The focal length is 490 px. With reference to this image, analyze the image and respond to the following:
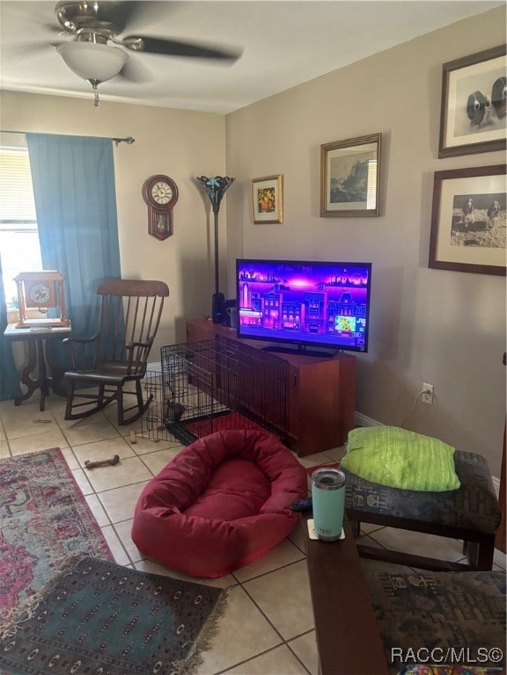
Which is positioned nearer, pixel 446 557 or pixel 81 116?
pixel 446 557

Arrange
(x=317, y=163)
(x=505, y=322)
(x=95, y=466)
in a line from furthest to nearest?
(x=317, y=163) → (x=95, y=466) → (x=505, y=322)

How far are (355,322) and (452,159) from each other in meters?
1.07

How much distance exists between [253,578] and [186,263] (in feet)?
10.6

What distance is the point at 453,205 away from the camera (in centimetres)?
268

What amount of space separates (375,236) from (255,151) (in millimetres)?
1648

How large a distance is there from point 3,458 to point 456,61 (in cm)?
351

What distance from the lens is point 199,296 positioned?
16.0ft

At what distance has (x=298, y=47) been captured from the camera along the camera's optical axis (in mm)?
2891

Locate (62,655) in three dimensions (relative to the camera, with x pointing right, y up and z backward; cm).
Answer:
(-67, -112, -173)

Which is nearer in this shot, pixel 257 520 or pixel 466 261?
pixel 257 520

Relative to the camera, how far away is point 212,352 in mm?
4008

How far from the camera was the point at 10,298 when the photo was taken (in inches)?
161

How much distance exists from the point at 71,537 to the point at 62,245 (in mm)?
2521

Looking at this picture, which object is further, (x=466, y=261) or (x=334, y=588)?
(x=466, y=261)

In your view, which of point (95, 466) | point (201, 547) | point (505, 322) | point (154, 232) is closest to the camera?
point (201, 547)

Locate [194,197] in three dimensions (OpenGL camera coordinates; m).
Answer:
(-0.57, 1.34, -4.68)

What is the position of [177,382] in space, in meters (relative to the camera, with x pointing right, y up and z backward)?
(-0.65, -0.39, -4.20)

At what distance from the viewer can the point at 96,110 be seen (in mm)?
4109

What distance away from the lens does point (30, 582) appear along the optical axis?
207cm

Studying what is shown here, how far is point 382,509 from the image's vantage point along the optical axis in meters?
1.86

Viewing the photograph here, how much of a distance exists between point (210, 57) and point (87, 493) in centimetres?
267

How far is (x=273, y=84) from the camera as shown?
12.1 ft
